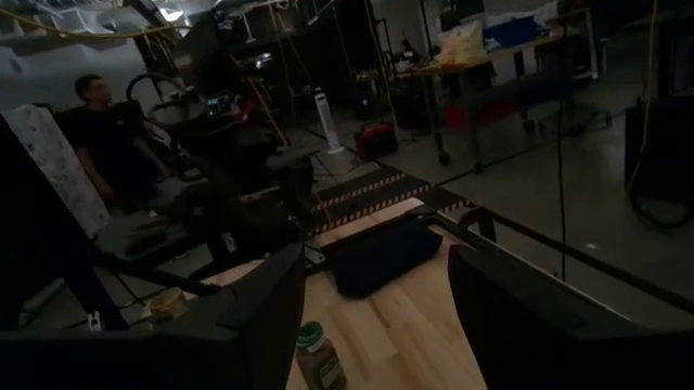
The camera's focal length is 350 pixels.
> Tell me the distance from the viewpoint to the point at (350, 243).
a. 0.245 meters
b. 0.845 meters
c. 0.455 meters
b
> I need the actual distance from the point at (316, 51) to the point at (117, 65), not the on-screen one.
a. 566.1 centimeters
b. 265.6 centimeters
b
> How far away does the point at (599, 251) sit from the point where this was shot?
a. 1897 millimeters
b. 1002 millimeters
a
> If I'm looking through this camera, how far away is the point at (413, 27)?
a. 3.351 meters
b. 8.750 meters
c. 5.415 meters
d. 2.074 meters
c
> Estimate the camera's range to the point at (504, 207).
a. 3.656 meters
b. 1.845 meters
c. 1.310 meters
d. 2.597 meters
d
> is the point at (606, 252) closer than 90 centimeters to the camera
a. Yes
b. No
b
